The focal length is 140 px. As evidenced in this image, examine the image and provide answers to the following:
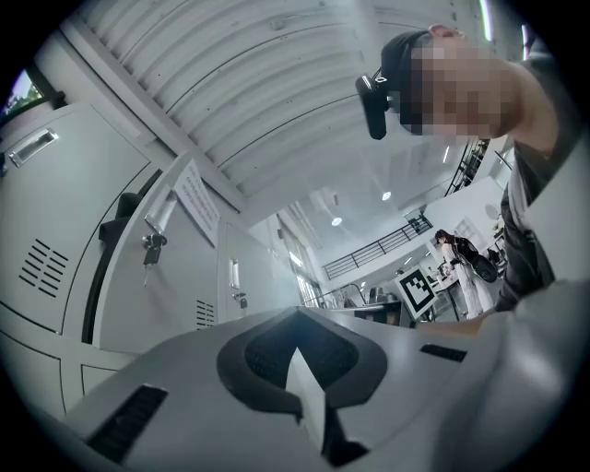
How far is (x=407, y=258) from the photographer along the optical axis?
18.682ft

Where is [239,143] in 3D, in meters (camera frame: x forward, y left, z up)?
(1.146, 0.517, 0.921)

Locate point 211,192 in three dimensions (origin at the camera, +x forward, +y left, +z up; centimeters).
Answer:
(123.0, 80.2, 46.0)

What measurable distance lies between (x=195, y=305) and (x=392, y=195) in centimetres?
676.8

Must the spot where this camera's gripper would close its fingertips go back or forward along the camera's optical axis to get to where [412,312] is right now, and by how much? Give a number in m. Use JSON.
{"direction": "forward", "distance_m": 0.026}

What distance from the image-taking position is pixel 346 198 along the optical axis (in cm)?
474.3

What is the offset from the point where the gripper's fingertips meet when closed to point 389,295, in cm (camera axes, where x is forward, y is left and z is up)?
(6.5, -13.5, -3.1)

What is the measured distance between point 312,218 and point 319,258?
2283 mm

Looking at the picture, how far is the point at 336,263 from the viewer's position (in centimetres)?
656.2

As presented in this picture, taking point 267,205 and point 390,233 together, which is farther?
point 390,233

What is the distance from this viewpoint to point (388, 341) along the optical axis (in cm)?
5.2

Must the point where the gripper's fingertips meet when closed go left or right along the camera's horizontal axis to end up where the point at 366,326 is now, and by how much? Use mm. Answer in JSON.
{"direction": "right", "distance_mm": 36}

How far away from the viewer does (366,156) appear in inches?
54.68

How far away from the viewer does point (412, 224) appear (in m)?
5.66

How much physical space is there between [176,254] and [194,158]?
1235mm

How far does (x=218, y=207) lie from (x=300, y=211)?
3.75m

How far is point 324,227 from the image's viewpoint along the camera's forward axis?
18.891 feet

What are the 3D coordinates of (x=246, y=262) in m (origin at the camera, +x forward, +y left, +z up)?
(0.514, 0.176, -0.090)

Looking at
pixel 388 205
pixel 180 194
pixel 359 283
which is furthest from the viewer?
pixel 359 283

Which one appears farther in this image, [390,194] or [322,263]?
[322,263]

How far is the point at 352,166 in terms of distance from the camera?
1433 mm

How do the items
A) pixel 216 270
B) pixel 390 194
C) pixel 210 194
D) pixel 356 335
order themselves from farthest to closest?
pixel 390 194
pixel 210 194
pixel 216 270
pixel 356 335

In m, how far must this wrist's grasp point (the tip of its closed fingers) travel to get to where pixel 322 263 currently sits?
6.68

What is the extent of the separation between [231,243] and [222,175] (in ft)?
3.96

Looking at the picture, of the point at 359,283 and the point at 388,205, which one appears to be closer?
the point at 388,205

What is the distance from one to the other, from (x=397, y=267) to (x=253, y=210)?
295.12 inches

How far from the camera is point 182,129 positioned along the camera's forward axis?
85.5 cm
